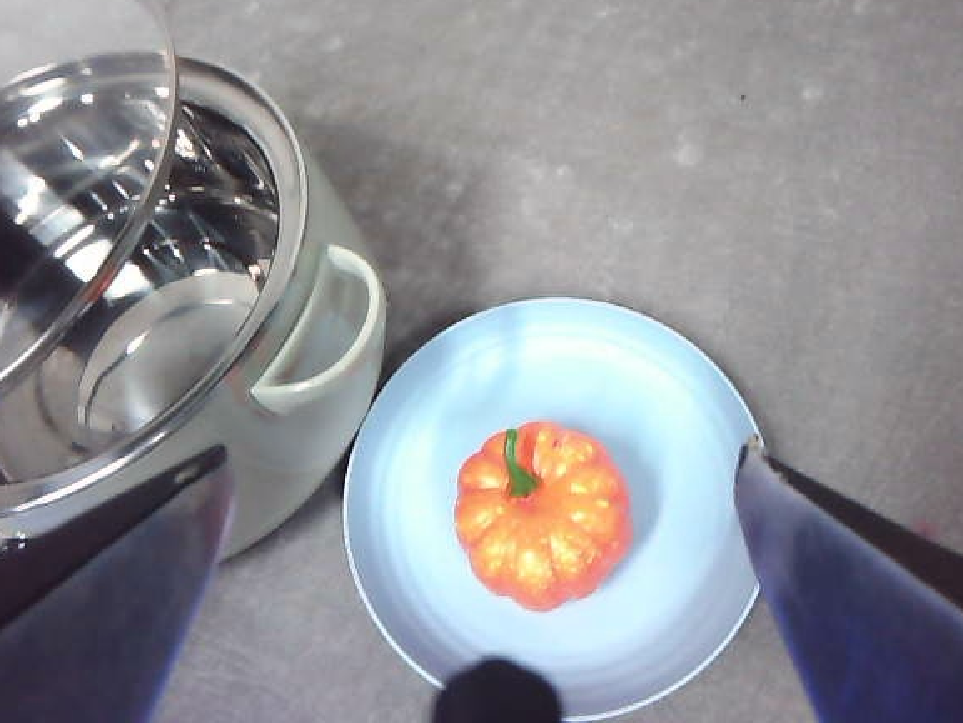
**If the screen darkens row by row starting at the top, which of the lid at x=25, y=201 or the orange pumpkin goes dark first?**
the lid

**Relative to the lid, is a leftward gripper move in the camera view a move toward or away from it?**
toward

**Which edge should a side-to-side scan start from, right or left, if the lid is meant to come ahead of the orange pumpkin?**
left

